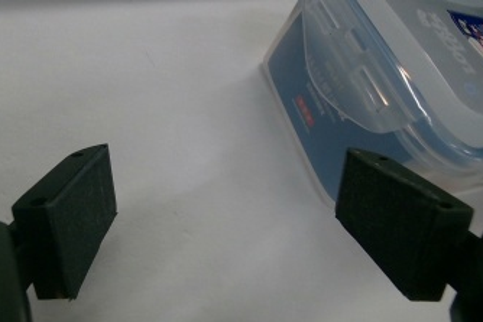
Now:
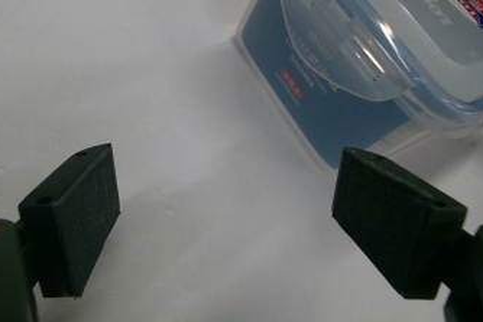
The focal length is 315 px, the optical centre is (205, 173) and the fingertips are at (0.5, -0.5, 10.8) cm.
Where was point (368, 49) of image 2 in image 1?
[375, 81]
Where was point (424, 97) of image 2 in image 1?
[426, 134]
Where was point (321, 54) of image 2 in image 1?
[334, 84]
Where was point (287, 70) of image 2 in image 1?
[302, 96]
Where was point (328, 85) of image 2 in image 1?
[338, 115]
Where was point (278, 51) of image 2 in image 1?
[297, 79]
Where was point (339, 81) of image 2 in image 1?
[346, 111]
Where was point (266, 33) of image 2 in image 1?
[289, 61]
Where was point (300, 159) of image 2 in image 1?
[304, 184]
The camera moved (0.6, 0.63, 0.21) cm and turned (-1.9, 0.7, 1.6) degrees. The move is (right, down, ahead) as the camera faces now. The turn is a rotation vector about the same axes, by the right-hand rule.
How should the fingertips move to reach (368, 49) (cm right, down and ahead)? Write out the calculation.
Match in image 1: (375, 81)
Lens distortion: small
With the camera's turn undone = (375, 81) rotated by (1.9, -0.7, -1.6) degrees = (369, 65)
Shift in y = 65 - 49 = 16 px
Pixels from centre = 65 - 173 = -108 px
Depth = (focal length * move down - pixels from centre * move ahead) / shift = (315 * 0.63 - (-108) * 0.21) / 16 = (198.45 - (-22.68)) / 16 = 221.13 / 16 = 13.8 cm
Right of the camera = (x - centre x) * depth / focal length = (368 - 205) * 13.8 / 315 = 7.1 cm
Down from the camera = (y - centre y) * depth / focal length = (49 - 173) * 13.8 / 315 = -5.4 cm
Offset = (right, down, depth) - fingertips = (7.1, -5.4, 13.8) - (0.5, -0.5, 10.8) = (6.6, -4.9, 3.0) cm
Would closing now pinch that exact spot? no
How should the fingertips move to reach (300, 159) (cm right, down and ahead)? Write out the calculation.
Match in image 1: (304, 184)
Lens distortion: small
With the camera's turn undone = (304, 184) rotated by (1.9, -0.7, -1.6) degrees = (300, 171)
Shift in y = 171 - 159 = 12 px
Pixels from centre = 171 - 173 = -2 px
Depth = (focal length * move down - pixels from centre * move ahead) / shift = (315 * 0.63 - (-2) * 0.21) / 12 = (198.45 - (-0.42)) / 12 = 198.87 / 12 = 16.6 cm
Right of the camera = (x - centre x) * depth / focal length = (300 - 205) * 16.6 / 315 = 5.0 cm
Down from the camera = (y - centre y) * depth / focal length = (159 - 173) * 16.6 / 315 = -0.7 cm
Offset = (right, down, depth) - fingertips = (5.0, -0.7, 16.6) - (0.5, -0.5, 10.8) = (4.5, -0.2, 5.8) cm
Would closing now pinch that exact spot? no
